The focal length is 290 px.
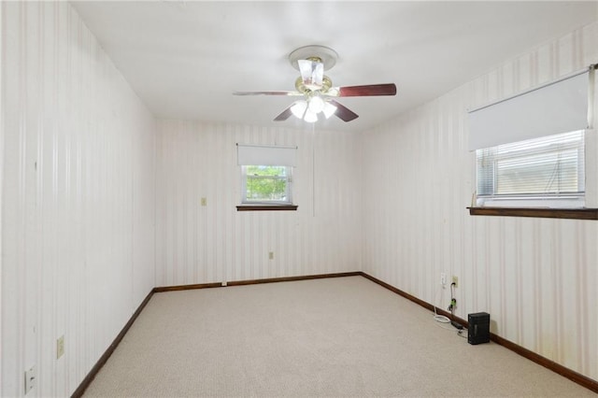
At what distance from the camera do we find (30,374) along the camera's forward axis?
1323 mm

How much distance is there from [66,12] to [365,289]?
13.2 feet

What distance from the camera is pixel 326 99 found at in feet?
7.75

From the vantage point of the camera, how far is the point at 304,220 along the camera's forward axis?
15.1 ft

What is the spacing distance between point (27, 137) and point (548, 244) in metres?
3.21

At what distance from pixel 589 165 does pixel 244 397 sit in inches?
105

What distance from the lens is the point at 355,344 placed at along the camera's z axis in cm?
245

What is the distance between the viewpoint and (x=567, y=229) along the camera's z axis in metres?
2.01

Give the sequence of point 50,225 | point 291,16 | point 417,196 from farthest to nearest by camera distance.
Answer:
1. point 417,196
2. point 291,16
3. point 50,225

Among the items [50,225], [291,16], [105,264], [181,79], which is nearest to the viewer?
[50,225]

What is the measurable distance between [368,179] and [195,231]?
108 inches

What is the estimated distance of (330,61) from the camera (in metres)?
2.25

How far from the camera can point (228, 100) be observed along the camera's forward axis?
3256 mm

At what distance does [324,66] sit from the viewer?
234 cm

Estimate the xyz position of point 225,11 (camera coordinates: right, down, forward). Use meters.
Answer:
(-0.44, -1.12, 1.74)

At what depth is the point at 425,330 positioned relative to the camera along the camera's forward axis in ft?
8.98

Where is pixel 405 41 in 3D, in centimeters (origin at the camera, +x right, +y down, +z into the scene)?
(76, -112, 206)

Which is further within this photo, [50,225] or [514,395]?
[514,395]

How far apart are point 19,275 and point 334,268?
13.1 ft

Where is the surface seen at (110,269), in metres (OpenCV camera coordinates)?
(-1.51, 0.57, 2.32)

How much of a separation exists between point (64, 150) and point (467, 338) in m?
3.30

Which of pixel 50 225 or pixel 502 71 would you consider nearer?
pixel 50 225

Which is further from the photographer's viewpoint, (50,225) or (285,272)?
(285,272)
